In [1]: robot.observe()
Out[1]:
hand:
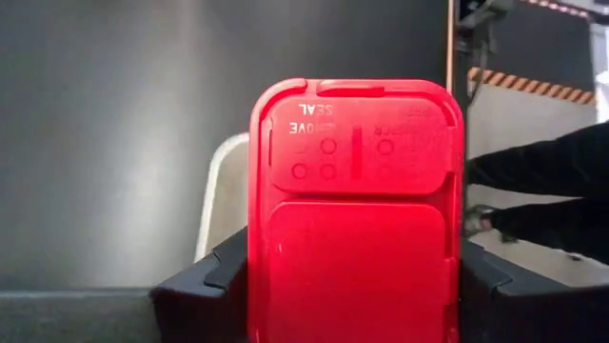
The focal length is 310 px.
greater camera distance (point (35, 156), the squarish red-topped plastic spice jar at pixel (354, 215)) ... point (35, 156)
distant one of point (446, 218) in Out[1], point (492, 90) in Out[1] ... point (492, 90) in Out[1]
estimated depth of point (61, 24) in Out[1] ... 9.7 inches
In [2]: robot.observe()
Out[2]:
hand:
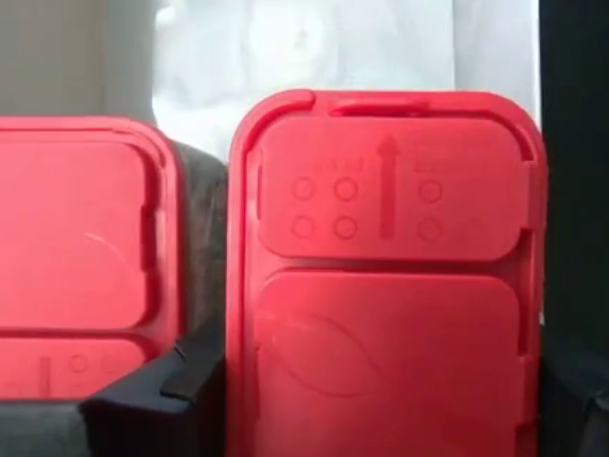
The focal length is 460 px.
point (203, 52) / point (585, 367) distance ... 5.9 inches
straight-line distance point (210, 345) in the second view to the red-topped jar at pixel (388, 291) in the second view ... 1.2 inches
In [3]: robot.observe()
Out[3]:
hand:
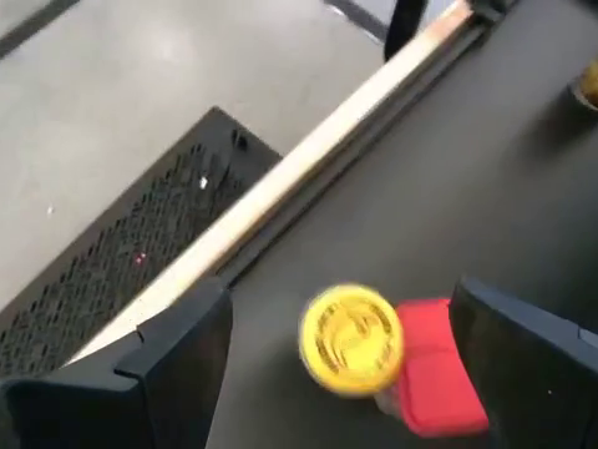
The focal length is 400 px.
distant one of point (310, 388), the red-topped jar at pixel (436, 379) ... point (310, 388)
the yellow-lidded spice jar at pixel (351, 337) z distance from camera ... 7.5 inches
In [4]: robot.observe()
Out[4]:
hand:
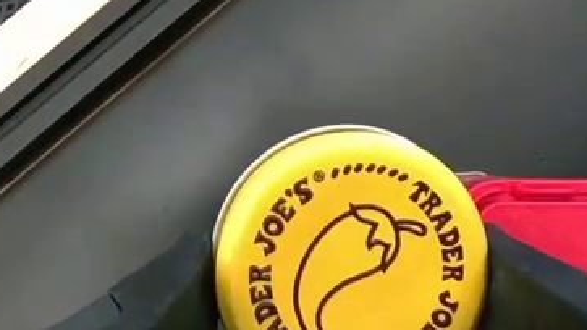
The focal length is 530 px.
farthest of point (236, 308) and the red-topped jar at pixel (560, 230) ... the red-topped jar at pixel (560, 230)
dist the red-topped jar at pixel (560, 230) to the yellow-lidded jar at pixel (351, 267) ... 2.3 inches
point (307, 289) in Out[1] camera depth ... 2.5 inches
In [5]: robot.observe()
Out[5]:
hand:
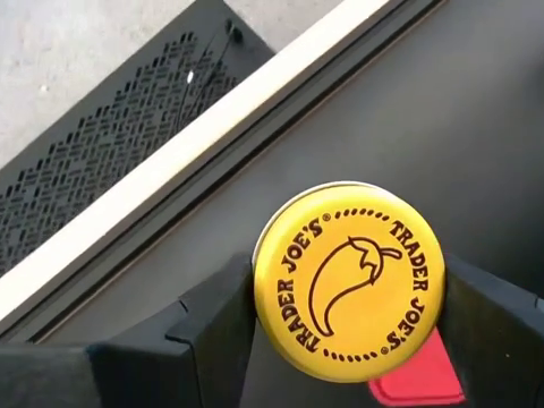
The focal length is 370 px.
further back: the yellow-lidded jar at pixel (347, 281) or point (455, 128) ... point (455, 128)
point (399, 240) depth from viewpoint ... 3.4 inches
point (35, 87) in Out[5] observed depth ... 44.6 inches
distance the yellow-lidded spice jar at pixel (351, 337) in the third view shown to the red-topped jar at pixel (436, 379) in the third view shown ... 2.3 inches
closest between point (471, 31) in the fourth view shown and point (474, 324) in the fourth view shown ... point (474, 324) in the fourth view shown
